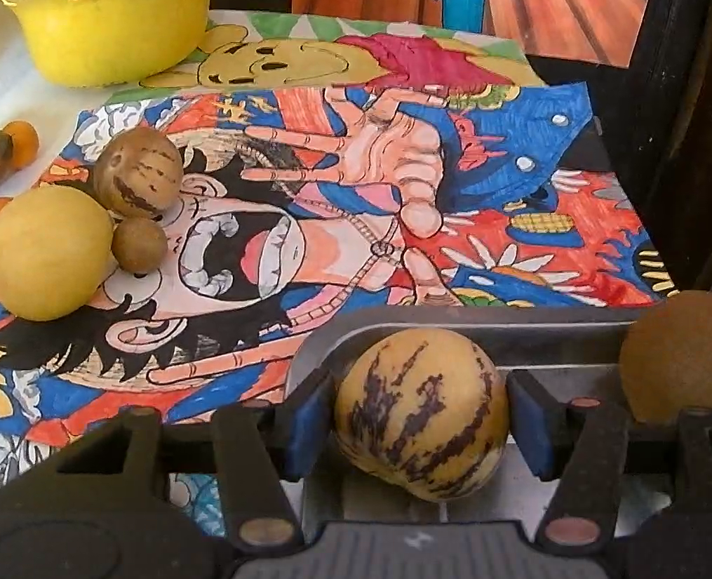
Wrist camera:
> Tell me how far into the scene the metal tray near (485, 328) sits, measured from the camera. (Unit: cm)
19.6
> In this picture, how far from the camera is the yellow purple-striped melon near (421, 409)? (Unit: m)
0.121
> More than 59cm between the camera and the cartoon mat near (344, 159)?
No.
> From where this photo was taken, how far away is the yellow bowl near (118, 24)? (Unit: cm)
33.0
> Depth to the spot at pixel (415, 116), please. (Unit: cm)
31.8
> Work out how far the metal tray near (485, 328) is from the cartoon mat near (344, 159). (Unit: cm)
15.2
